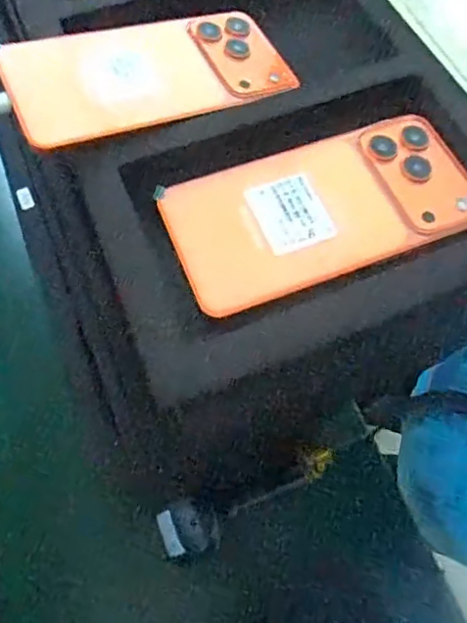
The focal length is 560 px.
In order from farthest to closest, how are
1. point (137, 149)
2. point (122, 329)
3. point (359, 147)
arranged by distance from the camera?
point (122, 329), point (359, 147), point (137, 149)

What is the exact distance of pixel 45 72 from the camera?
0.899 feet

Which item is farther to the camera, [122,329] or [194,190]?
[122,329]

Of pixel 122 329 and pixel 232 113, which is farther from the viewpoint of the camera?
pixel 122 329

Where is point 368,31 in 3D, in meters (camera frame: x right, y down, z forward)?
(0.084, -0.175, 0.334)

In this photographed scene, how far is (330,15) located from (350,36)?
0.068 feet

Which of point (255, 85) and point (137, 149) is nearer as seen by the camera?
point (137, 149)

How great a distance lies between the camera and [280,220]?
28.7cm

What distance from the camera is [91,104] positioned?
278 millimetres

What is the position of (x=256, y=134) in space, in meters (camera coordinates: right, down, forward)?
(0.013, -0.098, 0.296)

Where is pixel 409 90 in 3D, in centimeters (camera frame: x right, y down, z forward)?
(10.2, -13.0, 31.9)

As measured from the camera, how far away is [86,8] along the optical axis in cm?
31.9

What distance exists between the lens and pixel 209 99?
0.298m

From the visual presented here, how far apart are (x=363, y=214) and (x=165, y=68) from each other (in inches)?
5.34

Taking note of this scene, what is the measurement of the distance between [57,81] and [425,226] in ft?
0.679

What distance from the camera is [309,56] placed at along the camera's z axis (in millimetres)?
330

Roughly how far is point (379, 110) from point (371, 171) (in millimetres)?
43

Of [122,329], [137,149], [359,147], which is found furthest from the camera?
[122,329]

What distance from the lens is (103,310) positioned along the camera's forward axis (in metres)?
0.604

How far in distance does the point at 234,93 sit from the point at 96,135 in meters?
0.087

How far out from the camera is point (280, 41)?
1.089 ft

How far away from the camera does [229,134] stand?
292 millimetres

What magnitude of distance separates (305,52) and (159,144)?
4.75 inches
